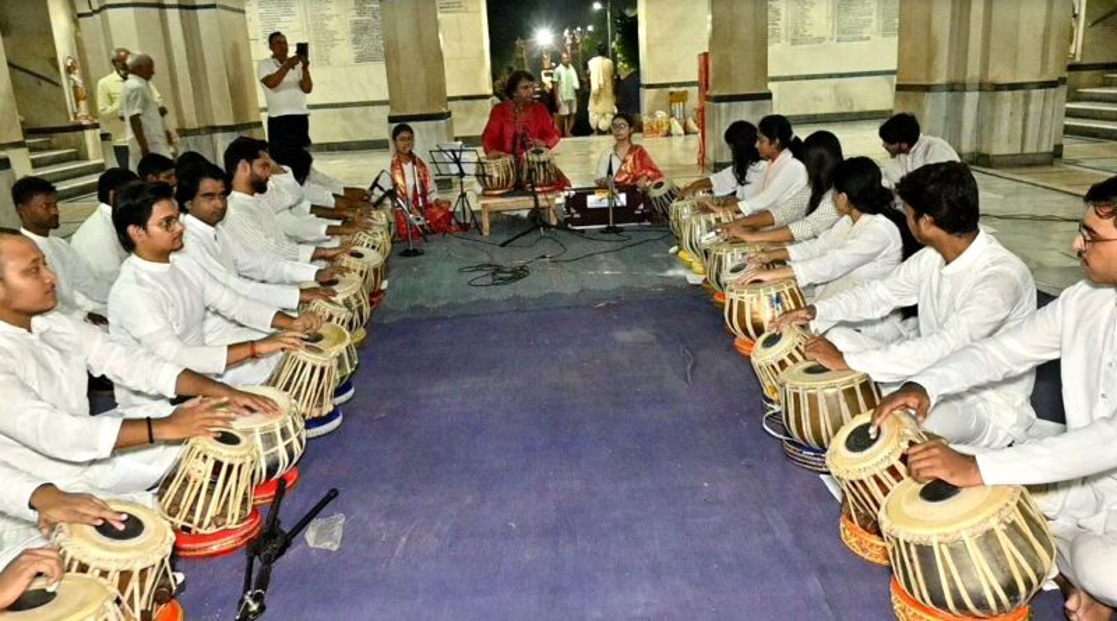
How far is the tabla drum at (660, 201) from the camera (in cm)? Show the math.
Opposite edges: (662, 180), (662, 218)
Real size: about 30.9 cm
Size in the image = 218 - 180 = 38 px
Focal length: about 880 px
Distance = focal length * real size / size in the image = 880 * 30.9 / 38 = 715.6 cm
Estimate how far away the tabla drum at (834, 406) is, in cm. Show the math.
Opposite edges: (780, 399), (879, 399)
Real size: about 32.2 cm
Size in the image = 879 - 780 = 99 px
Distance = focal length * real size / size in the image = 880 * 32.2 / 99 = 286.2 cm
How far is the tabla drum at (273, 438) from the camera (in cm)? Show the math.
Opposite edges: (259, 385), (290, 488)
Real size: about 34.0 cm
Size in the image = sqrt((290 - 259)^2 + (488 - 385)^2) = 108 px
Distance = focal length * real size / size in the image = 880 * 34.0 / 108 = 277.0 cm
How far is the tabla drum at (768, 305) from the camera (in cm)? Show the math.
Opposite edges: (724, 304), (805, 304)
Real size: about 36.4 cm
Size in the image = 805 - 724 = 81 px
Distance = focal length * real size / size in the image = 880 * 36.4 / 81 = 395.5 cm
